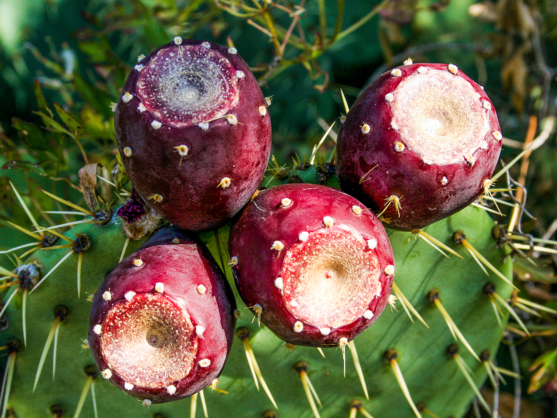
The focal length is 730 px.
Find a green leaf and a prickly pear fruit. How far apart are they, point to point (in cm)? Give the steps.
Green leaf: pixel (53, 124), depth ≈ 31.7 cm
Prickly pear fruit: pixel (194, 132), depth ≈ 21.1 cm
Gap in the image plane ≈ 7.5 cm
Depth gap = 31.7 − 21.1 = 10.6 cm
Total distance = √(gap in the image plane² + depth gap²) = √(7.5² + 10.6²) = 13.0 cm
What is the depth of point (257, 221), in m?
0.226
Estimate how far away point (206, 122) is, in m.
0.211
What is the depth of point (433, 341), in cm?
31.6
